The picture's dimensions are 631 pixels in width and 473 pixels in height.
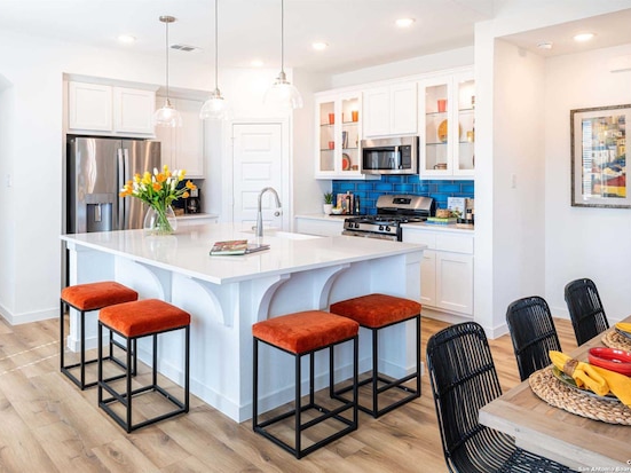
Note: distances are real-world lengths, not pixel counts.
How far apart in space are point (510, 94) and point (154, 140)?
3.58 m

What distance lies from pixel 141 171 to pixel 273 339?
11.3 feet

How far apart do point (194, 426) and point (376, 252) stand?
136 centimetres

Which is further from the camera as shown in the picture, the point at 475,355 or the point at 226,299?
the point at 226,299

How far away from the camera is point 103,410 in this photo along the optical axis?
299 cm

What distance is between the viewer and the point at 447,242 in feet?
15.7

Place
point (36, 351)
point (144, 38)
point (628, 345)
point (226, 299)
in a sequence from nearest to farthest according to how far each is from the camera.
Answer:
point (628, 345)
point (226, 299)
point (36, 351)
point (144, 38)

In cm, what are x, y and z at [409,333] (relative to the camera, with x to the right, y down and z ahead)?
(60, 62, 346)

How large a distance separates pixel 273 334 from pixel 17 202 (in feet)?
11.1

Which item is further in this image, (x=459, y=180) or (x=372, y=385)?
(x=459, y=180)

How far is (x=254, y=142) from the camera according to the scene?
20.2 feet

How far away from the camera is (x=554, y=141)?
16.2ft

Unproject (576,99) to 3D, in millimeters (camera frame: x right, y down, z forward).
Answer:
(2291, -1206, 4783)

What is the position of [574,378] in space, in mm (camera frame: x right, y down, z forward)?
(655, 359, 1379)

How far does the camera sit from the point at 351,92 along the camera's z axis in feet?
19.1

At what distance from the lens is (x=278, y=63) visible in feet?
19.1

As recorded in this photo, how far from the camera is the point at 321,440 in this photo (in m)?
2.68

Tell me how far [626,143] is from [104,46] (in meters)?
4.75

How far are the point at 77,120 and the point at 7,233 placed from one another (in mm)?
1223

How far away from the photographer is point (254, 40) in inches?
197

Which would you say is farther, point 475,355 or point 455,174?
point 455,174

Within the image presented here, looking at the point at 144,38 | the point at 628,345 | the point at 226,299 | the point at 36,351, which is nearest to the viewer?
the point at 628,345

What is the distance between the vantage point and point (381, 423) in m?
2.88
